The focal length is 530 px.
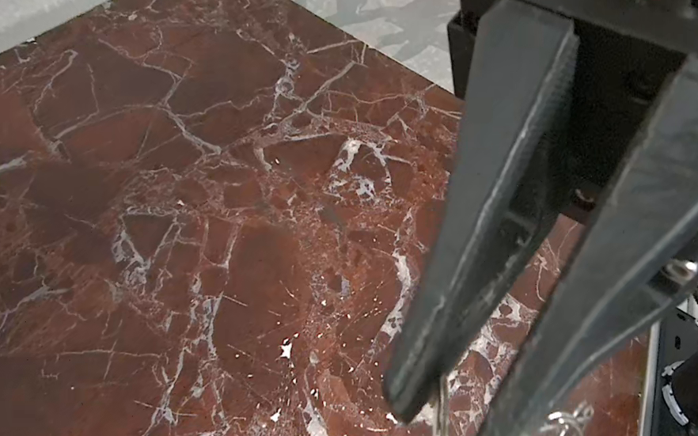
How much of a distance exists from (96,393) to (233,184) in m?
0.205

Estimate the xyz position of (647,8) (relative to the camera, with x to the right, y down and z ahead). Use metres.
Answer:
(0.062, -0.041, 0.100)

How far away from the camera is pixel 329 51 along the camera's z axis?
70.0 cm

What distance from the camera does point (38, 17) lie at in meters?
0.628

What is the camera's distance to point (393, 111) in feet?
2.151

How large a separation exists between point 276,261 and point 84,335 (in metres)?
0.151

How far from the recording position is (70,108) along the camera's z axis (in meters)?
0.563

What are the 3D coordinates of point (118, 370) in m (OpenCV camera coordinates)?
(-0.162, 0.103, 0.429)

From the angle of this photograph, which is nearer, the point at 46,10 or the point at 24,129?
the point at 24,129

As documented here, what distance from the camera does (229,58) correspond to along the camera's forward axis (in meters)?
0.652

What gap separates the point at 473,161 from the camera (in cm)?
10.4

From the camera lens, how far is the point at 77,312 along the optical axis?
1.474 feet

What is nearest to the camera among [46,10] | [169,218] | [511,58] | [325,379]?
[511,58]

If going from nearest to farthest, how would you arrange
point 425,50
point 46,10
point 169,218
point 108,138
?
point 169,218 → point 108,138 → point 46,10 → point 425,50

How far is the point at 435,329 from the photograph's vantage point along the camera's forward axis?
99 mm

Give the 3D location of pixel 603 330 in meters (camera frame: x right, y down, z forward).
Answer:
(0.050, 0.020, 0.097)

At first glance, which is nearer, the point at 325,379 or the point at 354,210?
the point at 325,379

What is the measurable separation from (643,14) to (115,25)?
2.133ft

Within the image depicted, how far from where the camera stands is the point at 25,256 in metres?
0.468

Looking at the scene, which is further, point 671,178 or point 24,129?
point 24,129

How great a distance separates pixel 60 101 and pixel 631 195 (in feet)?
1.917

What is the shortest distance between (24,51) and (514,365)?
63.9cm

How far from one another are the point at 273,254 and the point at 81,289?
0.148 m
